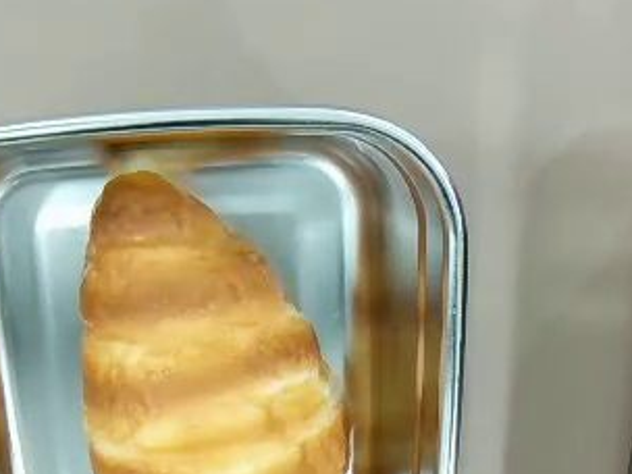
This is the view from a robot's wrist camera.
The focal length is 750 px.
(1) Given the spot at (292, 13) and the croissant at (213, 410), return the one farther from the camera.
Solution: spot at (292, 13)
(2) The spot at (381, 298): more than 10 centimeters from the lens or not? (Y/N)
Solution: Y
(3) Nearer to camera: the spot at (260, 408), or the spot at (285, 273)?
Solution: spot at (260, 408)
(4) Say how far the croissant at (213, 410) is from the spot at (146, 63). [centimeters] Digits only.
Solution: 9.4
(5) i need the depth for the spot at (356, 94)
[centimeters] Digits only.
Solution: 20.9
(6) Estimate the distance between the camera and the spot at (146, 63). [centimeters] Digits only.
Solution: 19.8
